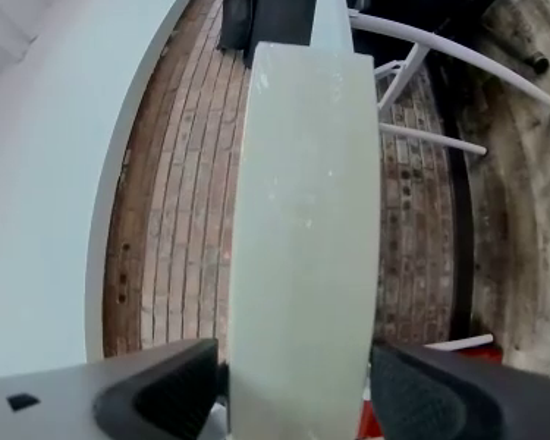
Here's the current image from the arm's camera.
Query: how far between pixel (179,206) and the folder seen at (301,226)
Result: 0.788 m
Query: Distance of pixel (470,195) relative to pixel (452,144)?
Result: 0.222 m
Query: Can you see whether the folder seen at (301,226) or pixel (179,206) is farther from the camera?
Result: pixel (179,206)
